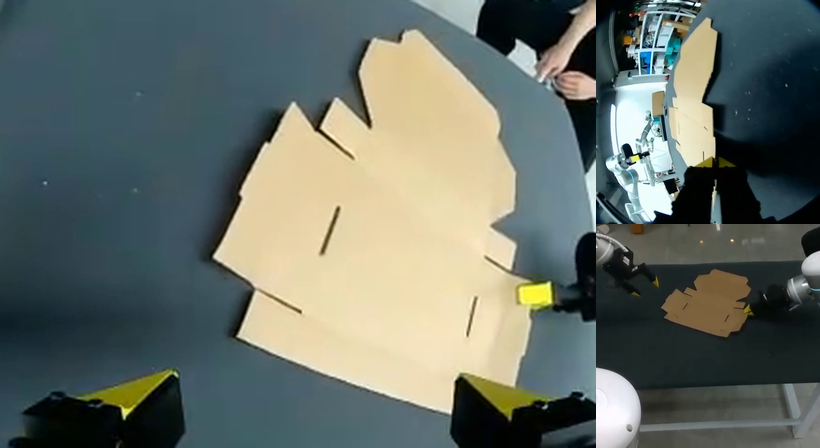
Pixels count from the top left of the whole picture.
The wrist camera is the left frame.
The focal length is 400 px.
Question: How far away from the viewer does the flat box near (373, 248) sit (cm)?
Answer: The depth is 33.2 cm.

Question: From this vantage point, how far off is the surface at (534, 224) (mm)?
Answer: Looks like 496 mm.

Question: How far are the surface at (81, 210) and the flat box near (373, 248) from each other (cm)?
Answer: roughly 23.0 cm

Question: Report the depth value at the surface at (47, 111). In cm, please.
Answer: About 22.1 cm.

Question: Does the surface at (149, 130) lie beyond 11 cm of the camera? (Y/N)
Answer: Y.

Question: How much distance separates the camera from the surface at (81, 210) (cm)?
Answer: The depth is 22.5 cm.

